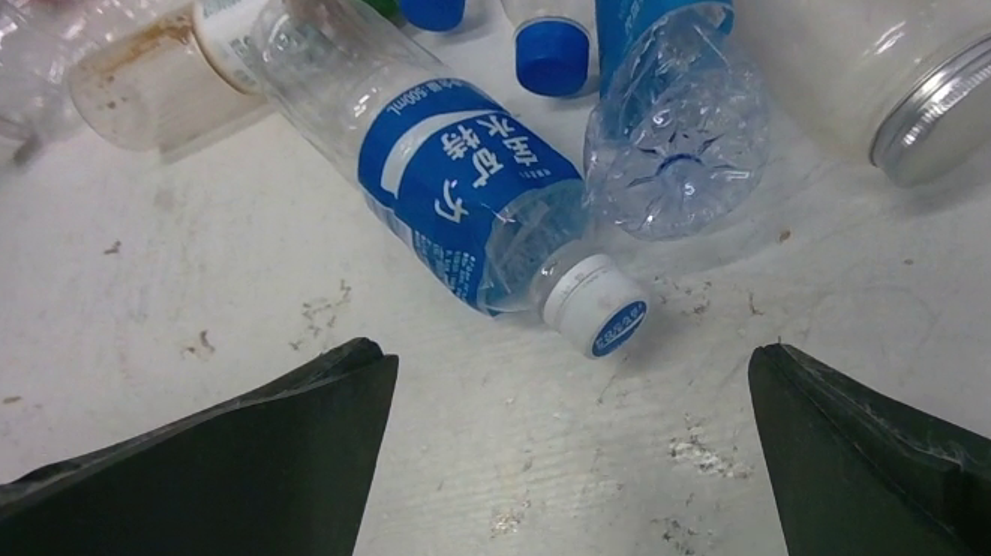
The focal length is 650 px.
is the silver lid seen at (960, 104) left or right of the blue-labelled bottle seen at (470, 186) in this picture? Answer in JSON. Answer: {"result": "right"}
Say the robot moves its gripper 9 cm forward in the direction it's pointing. Would the fingertips end up short of where they'd be level with the silver lid seen at (960, 104)? Answer in JSON. Answer: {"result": false}
